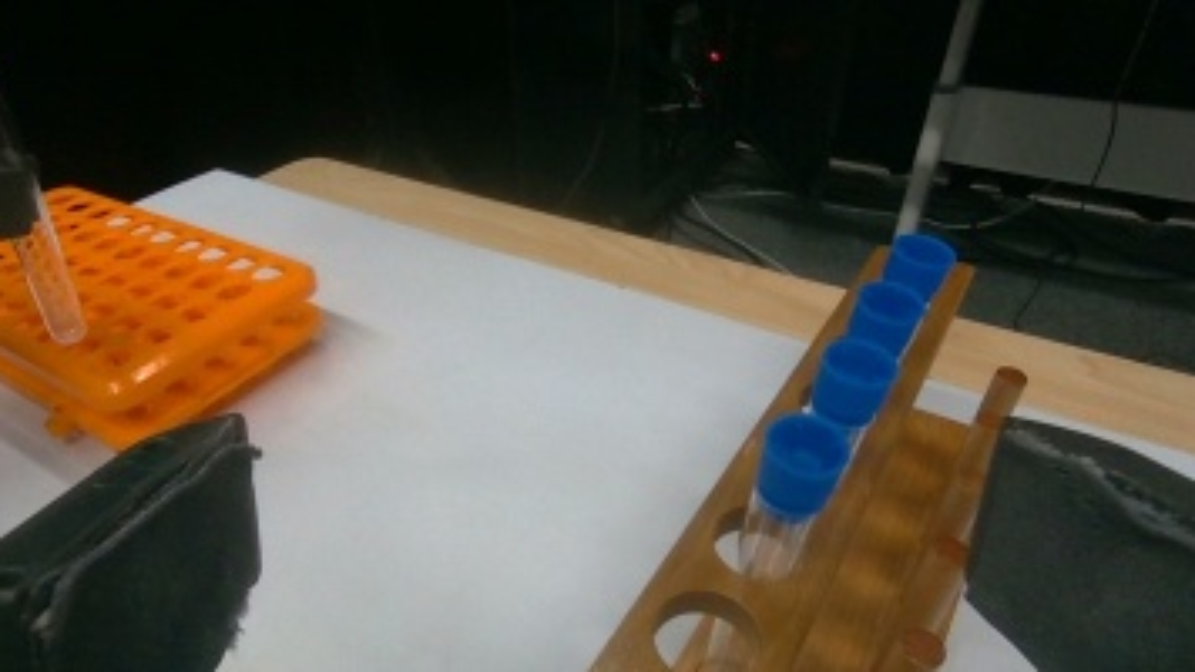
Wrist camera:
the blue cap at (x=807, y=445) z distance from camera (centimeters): 14.7
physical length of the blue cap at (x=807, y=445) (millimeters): 21
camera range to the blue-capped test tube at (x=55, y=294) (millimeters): 283
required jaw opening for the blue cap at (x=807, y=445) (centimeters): 1.4
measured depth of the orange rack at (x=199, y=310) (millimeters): 352
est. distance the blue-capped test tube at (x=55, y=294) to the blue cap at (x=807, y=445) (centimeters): 28.3
